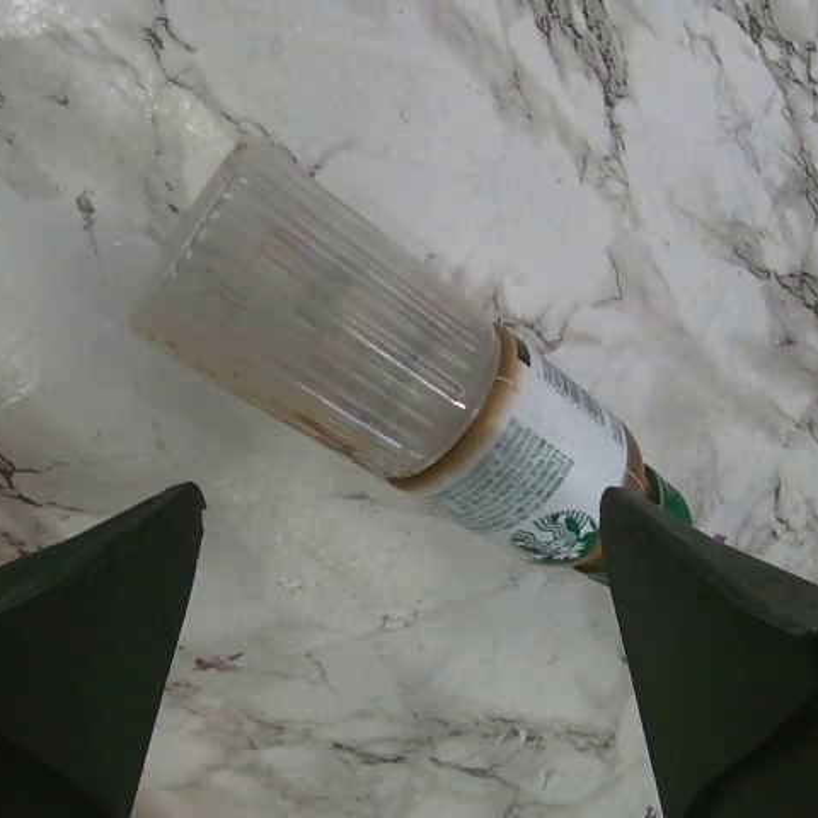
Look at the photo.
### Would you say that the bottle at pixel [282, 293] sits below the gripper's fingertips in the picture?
No.

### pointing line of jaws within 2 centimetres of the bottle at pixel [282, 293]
no

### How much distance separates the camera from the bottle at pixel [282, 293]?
Looks like 16.3 centimetres.

